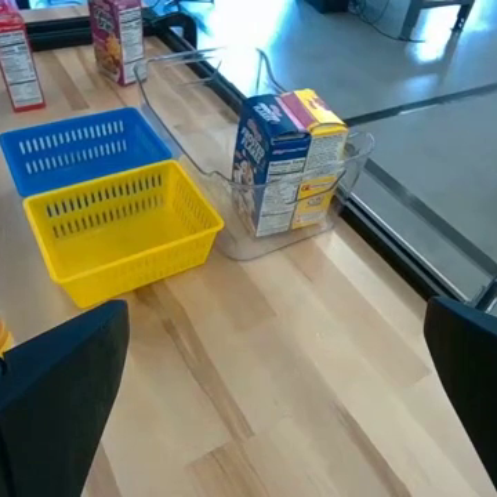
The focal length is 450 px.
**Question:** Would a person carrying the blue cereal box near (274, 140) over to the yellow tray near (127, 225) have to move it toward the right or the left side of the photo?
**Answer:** left

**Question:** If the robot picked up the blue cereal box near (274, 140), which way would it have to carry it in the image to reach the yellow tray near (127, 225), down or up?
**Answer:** down

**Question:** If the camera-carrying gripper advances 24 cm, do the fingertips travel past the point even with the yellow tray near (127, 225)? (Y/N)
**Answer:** N

